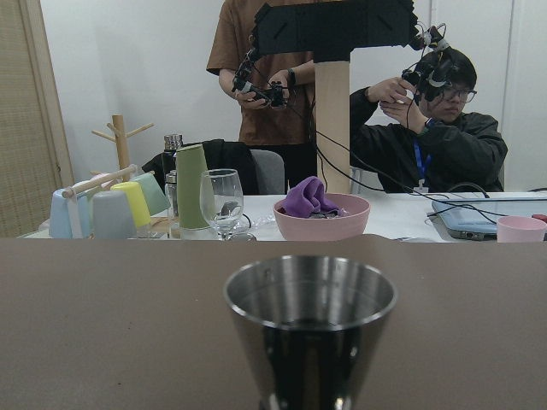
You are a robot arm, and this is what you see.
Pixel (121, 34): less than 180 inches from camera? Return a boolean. True
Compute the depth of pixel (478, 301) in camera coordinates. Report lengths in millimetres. Estimated at 406 millimetres.
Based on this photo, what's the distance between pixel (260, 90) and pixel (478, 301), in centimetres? 109.3 centimetres
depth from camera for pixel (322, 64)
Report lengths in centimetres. Looks like 108.9 centimetres.
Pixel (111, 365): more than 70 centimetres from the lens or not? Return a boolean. False
